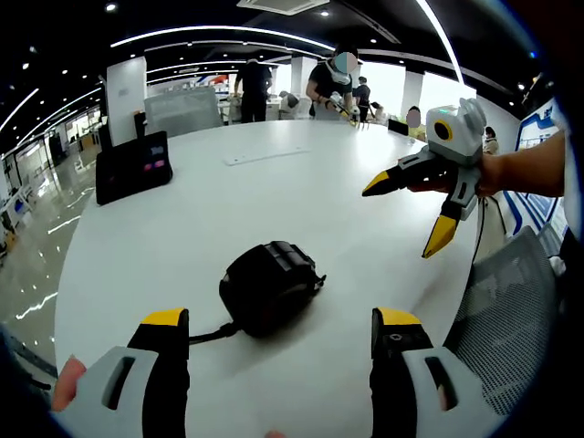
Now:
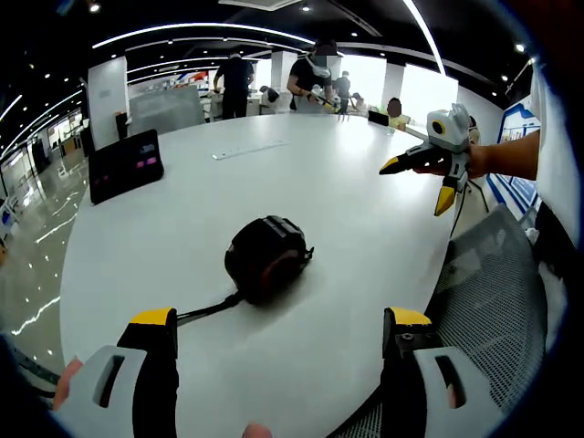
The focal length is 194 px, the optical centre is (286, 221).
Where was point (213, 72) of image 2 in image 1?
[234, 76]
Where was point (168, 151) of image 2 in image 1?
[177, 155]
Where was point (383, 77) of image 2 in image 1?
[403, 85]
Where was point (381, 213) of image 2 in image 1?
[401, 232]
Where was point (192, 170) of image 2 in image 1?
[202, 175]
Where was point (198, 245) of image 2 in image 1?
[199, 260]
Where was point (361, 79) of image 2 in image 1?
[381, 87]
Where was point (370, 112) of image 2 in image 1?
[389, 121]
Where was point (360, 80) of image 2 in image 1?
[380, 88]
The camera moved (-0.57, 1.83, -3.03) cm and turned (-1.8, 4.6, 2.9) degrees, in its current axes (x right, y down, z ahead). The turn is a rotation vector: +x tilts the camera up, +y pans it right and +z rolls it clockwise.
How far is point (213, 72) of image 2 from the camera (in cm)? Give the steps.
Same point in image 1: (234, 76)
Lens distortion: too large to triangulate
Depth by eye ≈ 438.9 cm
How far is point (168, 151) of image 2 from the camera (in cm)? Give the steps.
Same point in image 1: (177, 155)
Lens distortion: too large to triangulate
Depth by eye ≈ 58.2 cm
